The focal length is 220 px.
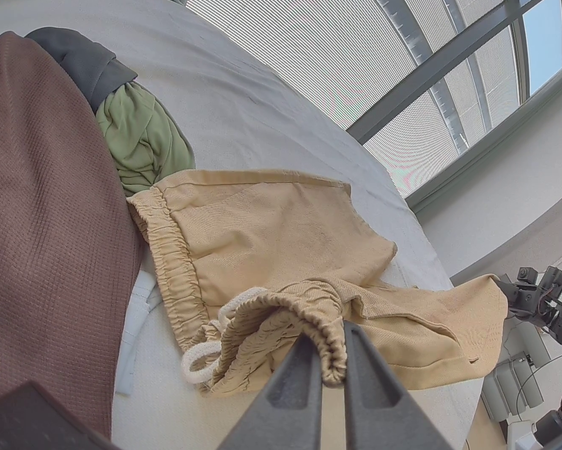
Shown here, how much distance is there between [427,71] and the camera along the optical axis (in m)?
1.013

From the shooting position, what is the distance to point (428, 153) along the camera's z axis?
1.568 meters

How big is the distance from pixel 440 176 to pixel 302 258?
212.9 cm

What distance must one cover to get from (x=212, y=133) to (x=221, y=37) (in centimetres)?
71.1

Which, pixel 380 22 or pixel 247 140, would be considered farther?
pixel 380 22

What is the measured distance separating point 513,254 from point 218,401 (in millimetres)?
2906

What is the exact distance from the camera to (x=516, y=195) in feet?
4.003

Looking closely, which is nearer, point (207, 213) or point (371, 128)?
point (207, 213)

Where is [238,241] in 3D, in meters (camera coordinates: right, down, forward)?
(-0.039, 0.015, 0.203)

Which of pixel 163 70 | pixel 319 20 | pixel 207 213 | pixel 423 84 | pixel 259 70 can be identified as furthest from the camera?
pixel 423 84

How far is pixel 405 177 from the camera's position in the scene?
177.8cm

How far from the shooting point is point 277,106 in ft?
1.985

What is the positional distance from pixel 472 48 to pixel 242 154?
166.3 centimetres

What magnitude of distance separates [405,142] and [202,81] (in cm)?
161.1

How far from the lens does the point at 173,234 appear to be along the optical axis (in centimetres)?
17.4

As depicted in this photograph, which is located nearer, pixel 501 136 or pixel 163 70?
pixel 163 70

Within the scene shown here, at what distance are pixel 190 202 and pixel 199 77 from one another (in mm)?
316

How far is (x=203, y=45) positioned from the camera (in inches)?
19.56

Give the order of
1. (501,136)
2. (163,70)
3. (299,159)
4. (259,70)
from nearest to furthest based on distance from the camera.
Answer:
(163,70) → (299,159) → (259,70) → (501,136)

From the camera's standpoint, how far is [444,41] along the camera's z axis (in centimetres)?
89.6

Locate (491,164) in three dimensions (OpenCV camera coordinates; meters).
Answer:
(1.969, -0.566, 1.428)

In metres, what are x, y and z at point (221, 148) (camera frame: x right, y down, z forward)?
(-0.089, -0.110, 0.313)

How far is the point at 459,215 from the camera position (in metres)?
1.654
